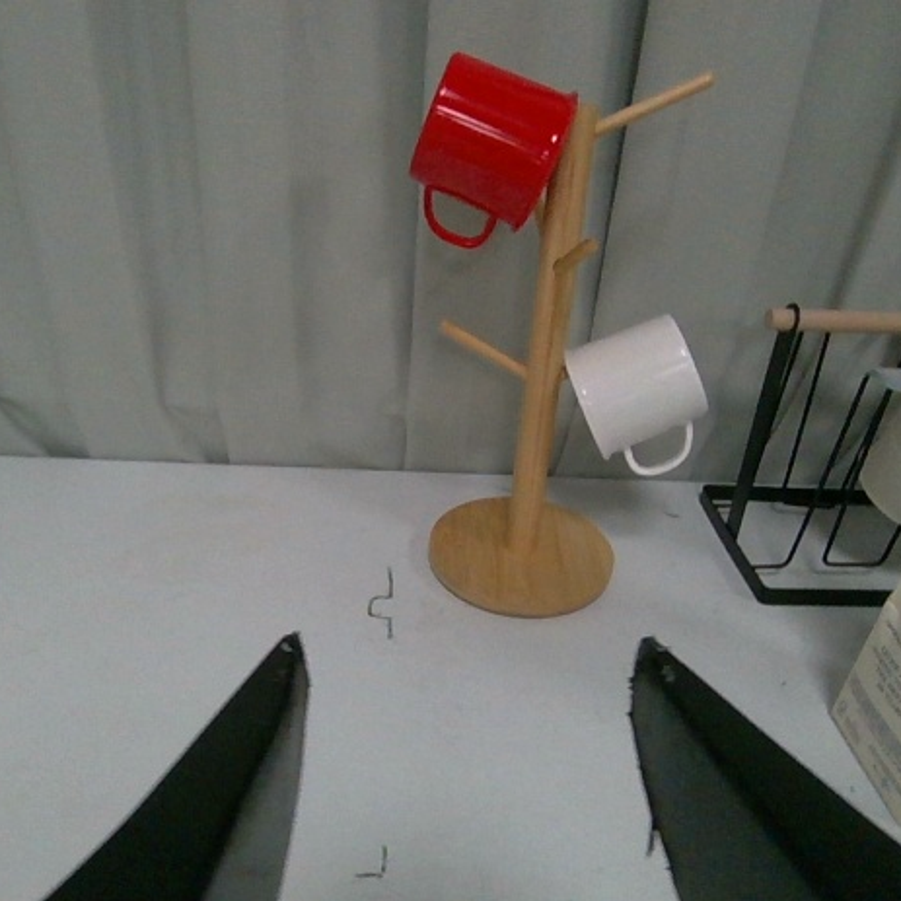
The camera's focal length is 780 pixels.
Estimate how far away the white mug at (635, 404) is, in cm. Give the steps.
Physical span ≈ 6.7 cm
Edge pixels: (586, 423), (701, 380)
Span in pixels = √((701 − 586)² + (423 − 380)²) = 123 px
Distance from the camera = focal length × physical span ÷ span in pixels = 780 × 6.7 ÷ 123 = 42.5 cm
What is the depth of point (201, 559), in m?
0.537
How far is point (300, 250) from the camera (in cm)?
51.9
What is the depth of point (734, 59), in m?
0.440
